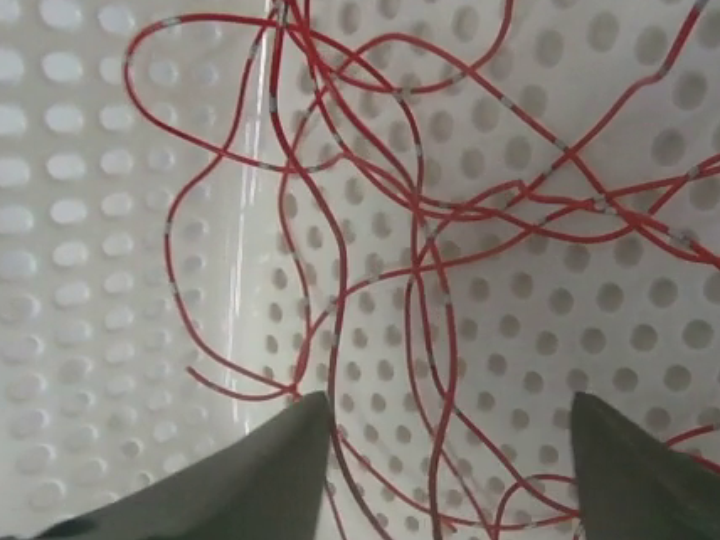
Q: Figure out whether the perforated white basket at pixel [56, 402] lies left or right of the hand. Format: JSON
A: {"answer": "left"}
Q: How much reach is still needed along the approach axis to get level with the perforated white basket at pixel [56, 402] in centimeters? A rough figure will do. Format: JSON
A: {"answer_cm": 2}
